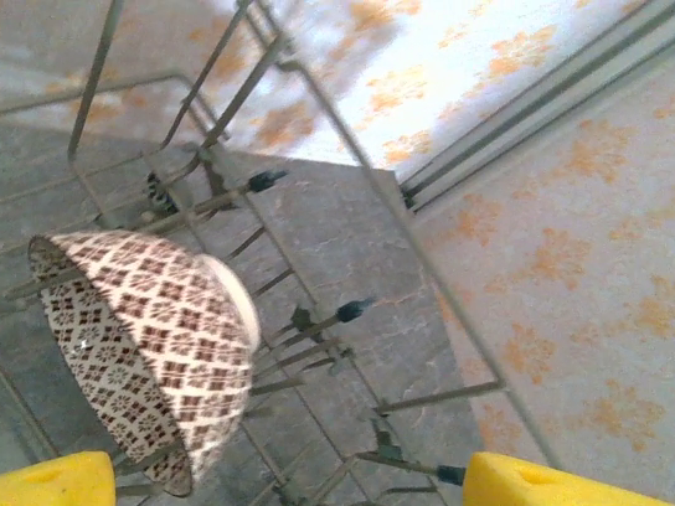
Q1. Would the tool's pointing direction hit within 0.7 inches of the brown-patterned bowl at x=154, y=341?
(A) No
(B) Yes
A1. A

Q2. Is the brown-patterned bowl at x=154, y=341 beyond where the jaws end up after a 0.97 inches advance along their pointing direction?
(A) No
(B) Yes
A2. B

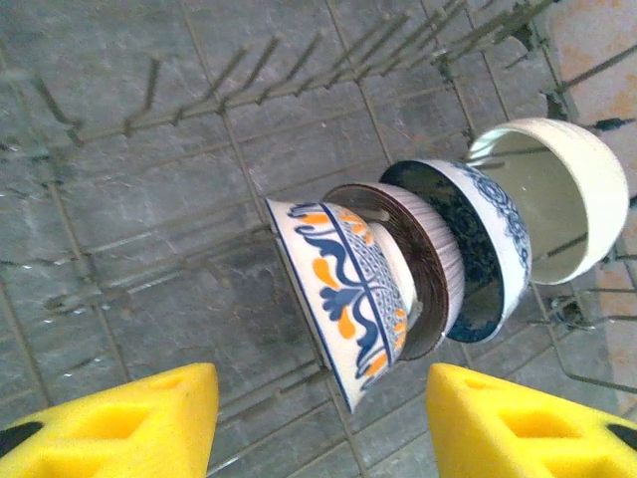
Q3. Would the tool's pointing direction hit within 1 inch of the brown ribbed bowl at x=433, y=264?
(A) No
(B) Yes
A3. A

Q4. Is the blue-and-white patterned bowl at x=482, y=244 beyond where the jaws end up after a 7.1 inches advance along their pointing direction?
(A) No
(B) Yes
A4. A

